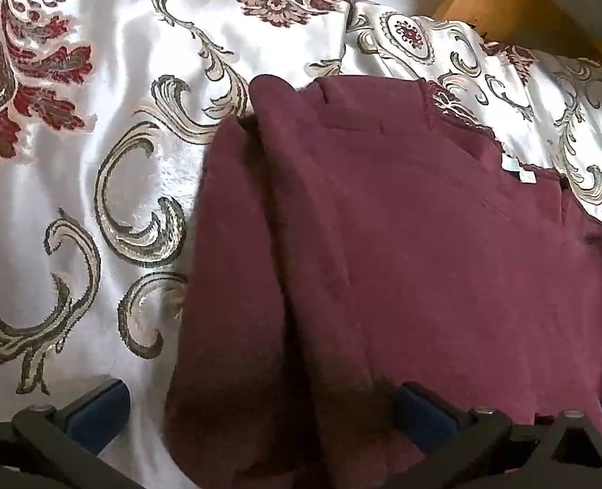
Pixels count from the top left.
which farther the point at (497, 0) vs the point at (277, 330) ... the point at (497, 0)
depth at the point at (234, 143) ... 21 centimeters
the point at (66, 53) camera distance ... 19 centimeters
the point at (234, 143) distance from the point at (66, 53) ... 11 centimeters
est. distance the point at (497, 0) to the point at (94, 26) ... 49 centimeters
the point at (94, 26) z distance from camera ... 20 centimeters
